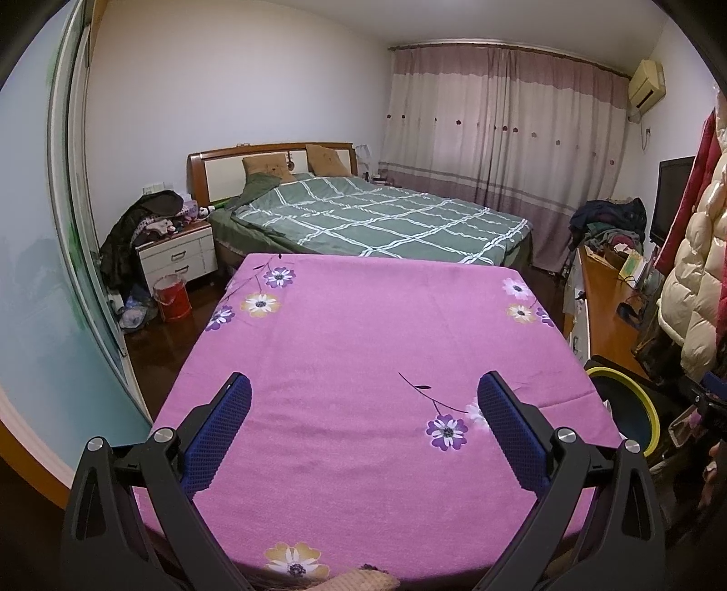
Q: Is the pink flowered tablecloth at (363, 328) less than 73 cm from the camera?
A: yes
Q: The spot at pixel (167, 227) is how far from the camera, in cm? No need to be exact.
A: Looks like 150 cm.
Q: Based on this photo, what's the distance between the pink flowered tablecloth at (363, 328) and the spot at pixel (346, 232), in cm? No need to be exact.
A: Around 101 cm, point to point.
